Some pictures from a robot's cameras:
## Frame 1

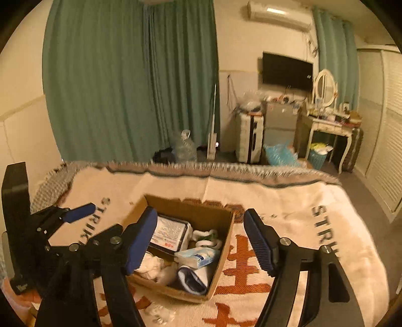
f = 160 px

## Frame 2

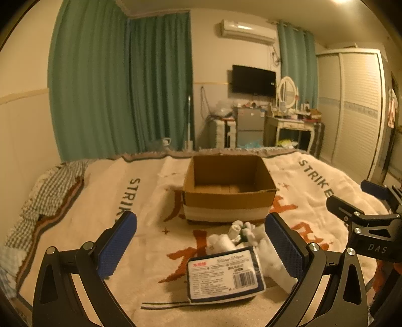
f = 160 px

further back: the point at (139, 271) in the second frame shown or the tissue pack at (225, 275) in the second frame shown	The point at (139, 271) in the second frame shown
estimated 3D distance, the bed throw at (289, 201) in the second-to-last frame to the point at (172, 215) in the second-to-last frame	0.35 meters
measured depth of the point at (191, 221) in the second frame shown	0.39 meters
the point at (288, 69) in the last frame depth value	1.79 meters
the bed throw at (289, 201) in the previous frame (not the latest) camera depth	0.42 meters
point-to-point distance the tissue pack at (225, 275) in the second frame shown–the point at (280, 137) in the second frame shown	2.32 meters
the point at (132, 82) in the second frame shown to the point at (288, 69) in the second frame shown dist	2.40 meters
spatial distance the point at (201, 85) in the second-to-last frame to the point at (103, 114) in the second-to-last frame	1.28 meters
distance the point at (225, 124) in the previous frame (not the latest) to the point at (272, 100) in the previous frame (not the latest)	0.71 meters
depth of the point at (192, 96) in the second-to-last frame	1.89 meters
